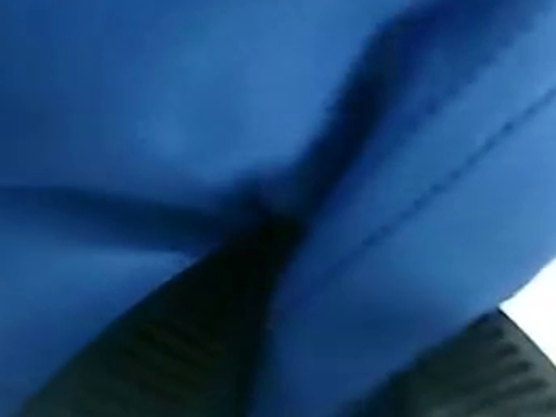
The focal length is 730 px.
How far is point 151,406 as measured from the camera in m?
0.091

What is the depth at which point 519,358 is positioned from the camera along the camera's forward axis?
0.305ft

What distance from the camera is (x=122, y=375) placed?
0.313ft

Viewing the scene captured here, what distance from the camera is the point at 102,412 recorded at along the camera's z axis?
3.56 inches

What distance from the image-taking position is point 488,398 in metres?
0.087
